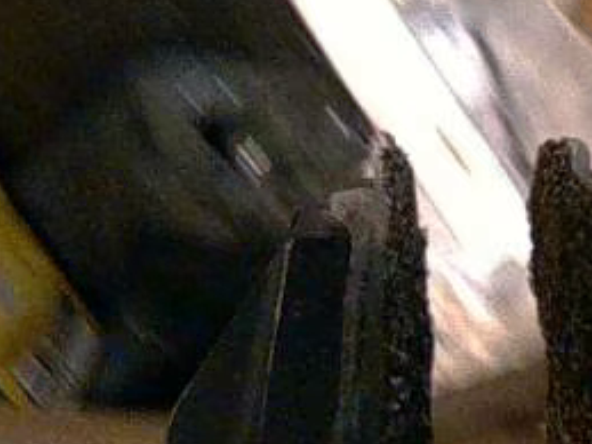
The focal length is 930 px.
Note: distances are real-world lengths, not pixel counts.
- How far is the spot at pixel x=30, y=355 from the spot at pixel x=561, y=145?
- 41.5 centimetres
- What's nearer the camera in this picture, the spot at pixel x=298, y=360 or the spot at pixel x=67, y=387?
- The spot at pixel x=298, y=360
- What distance is there between the spot at pixel x=298, y=360 and the spot at pixel x=67, y=387?
- 45.7 centimetres
- Along the viewing direction, how far away is the spot at pixel x=561, y=145?
- 10.1 centimetres
- Is the spot at pixel x=72, y=403 in front of the spot at pixel x=545, y=230, as seen from the camera? Return a boolean.
- False
- From where the camera sits, does the spot at pixel x=348, y=376 lie nearer than the spot at pixel x=30, y=355? Return a boolean.
- True
